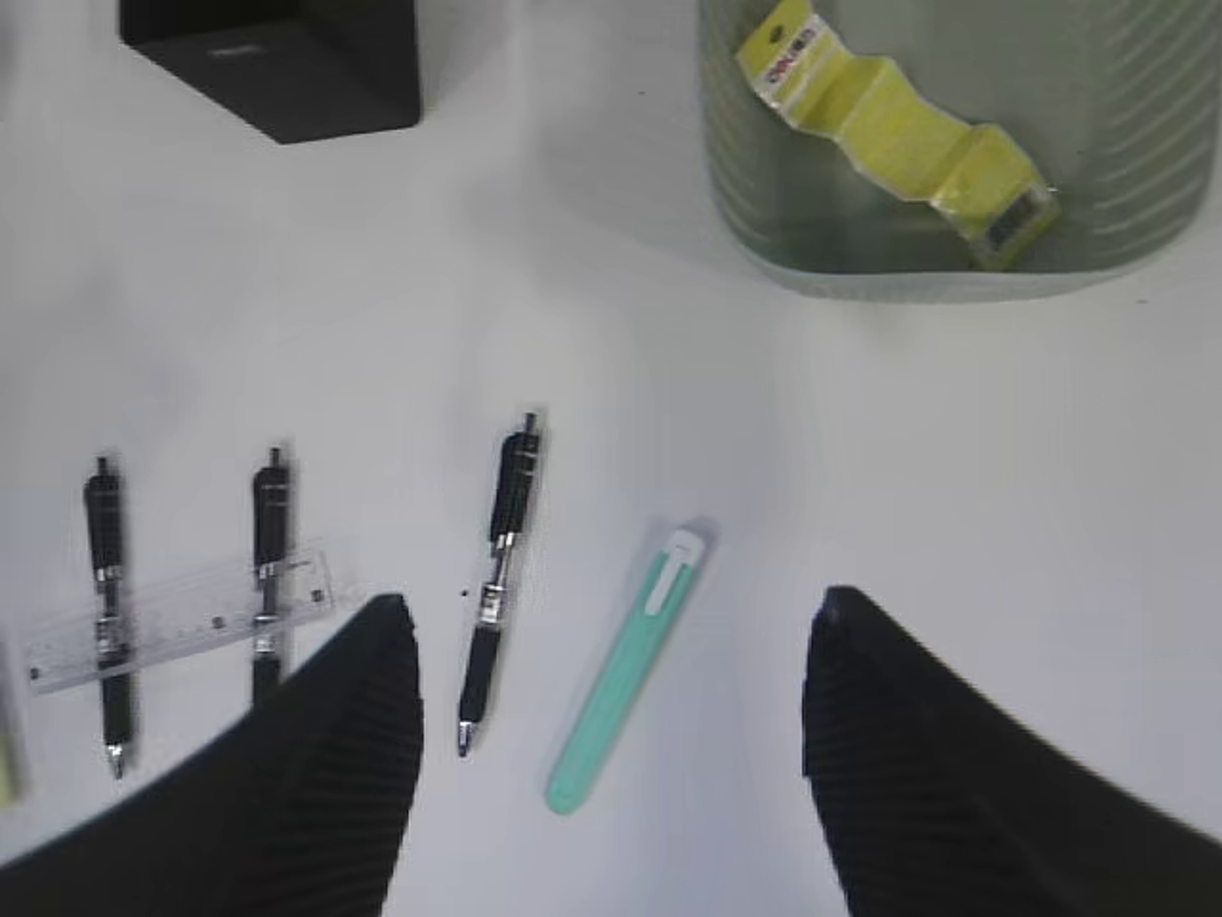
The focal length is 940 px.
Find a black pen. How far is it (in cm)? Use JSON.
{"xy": [520, 449], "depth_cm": 39.5}
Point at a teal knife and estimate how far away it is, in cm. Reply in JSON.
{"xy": [673, 572], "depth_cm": 37.5}
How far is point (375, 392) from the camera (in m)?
0.423
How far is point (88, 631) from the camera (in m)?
0.441
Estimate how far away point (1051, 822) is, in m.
0.070
